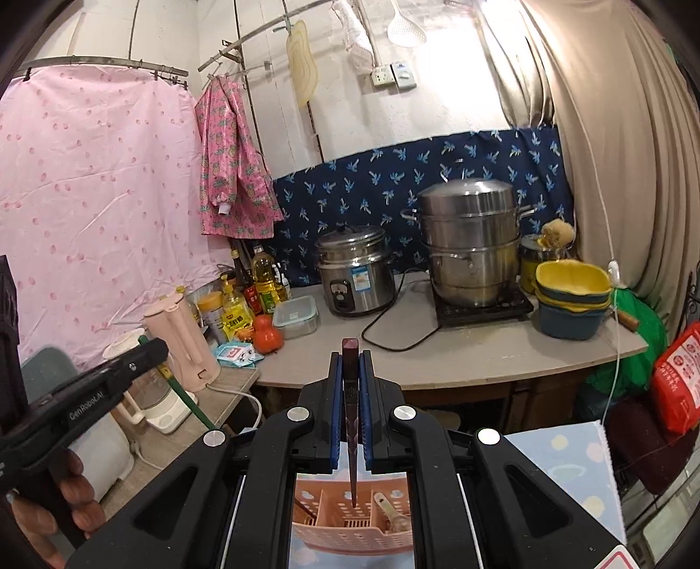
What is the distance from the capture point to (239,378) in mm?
645

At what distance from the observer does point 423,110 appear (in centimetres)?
88.2

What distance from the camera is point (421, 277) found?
3.518 ft

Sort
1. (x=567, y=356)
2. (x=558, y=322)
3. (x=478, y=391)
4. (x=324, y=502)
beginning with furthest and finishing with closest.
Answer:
1. (x=478, y=391)
2. (x=558, y=322)
3. (x=567, y=356)
4. (x=324, y=502)

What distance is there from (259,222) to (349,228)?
0.409 m

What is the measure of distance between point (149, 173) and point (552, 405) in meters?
1.583

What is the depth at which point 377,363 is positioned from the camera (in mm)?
650

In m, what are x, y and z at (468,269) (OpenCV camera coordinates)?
(0.290, -0.062, 0.632)

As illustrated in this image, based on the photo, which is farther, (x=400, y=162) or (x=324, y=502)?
(x=400, y=162)

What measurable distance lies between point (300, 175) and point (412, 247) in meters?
0.539

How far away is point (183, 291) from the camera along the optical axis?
839mm

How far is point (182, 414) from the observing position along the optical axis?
50.1cm

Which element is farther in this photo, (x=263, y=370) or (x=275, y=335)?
(x=275, y=335)

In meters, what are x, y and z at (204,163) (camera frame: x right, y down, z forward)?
(-0.572, -0.506, 0.851)

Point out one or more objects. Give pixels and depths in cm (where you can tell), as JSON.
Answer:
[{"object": "spoon", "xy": [392, 512], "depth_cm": 26.2}, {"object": "dark red chopstick", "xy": [351, 437]}, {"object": "tabletop", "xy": [568, 463]}]

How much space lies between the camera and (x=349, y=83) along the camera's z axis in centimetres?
88.7

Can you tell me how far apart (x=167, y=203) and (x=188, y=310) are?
0.515m

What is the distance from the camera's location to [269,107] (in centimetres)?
99.4
